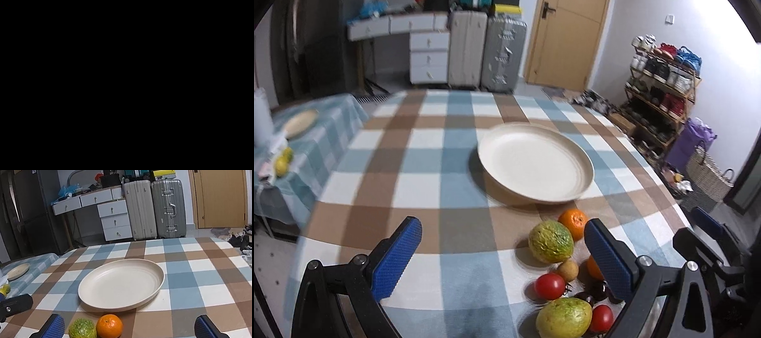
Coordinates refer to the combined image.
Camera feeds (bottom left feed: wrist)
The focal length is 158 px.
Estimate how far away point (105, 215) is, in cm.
180.2
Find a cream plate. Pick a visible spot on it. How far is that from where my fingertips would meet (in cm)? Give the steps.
Where the fingertips would meet: at (131, 316), depth ≈ 12.9 cm
Cream plate: at (121, 285), depth ≈ 37.5 cm
Ahead = object depth − fingertip depth = 37.5 − 12.9 = 24.6 cm
Right of the fingertips ≈ -2.1 cm
Down from the fingertips ≈ -0.6 cm
Total distance = √(ahead² + right² + down²) = √(24.6² + (-2.1)² + (-0.6)²) = 24.7 cm
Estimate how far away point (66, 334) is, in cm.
26.5
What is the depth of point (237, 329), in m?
0.203
